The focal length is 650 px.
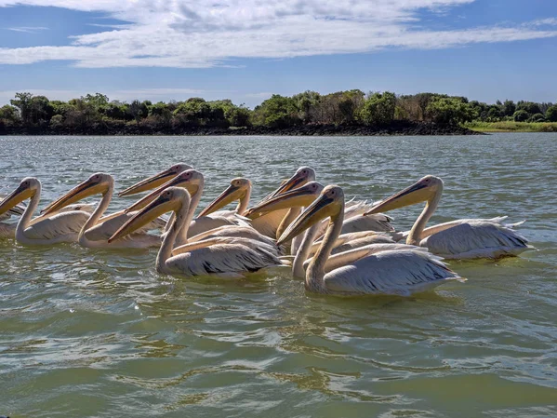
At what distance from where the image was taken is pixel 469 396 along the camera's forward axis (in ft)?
9.69

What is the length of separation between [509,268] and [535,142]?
31.1 metres

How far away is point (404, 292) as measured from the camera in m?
4.39

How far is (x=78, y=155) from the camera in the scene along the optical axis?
2626 centimetres

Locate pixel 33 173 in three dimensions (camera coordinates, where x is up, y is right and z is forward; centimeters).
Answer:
(83, -575, 1535)

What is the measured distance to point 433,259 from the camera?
4.54 metres

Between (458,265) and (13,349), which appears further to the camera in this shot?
(458,265)

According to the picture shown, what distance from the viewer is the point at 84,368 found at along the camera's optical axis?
10.7 ft

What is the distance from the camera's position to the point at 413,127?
2453 inches

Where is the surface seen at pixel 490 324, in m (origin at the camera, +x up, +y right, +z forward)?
(-0.69, 1.26, 3.88)

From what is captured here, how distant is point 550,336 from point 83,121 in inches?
2939

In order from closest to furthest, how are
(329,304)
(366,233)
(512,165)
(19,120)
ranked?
(329,304) → (366,233) → (512,165) → (19,120)

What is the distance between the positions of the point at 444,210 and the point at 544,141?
3012cm

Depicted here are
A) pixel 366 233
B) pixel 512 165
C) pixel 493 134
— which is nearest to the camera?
pixel 366 233

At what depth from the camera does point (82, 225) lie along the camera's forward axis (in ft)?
22.3

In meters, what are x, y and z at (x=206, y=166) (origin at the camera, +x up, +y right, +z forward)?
(1.19, -1.99, 18.14)

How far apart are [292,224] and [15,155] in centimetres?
2345

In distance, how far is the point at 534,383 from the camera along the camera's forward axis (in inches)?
119

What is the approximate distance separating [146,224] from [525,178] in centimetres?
861

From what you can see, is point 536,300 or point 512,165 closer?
point 536,300

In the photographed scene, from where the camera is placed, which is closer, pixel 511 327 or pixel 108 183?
pixel 511 327

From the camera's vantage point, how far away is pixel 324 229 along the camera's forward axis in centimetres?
588

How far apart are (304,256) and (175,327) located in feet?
4.92
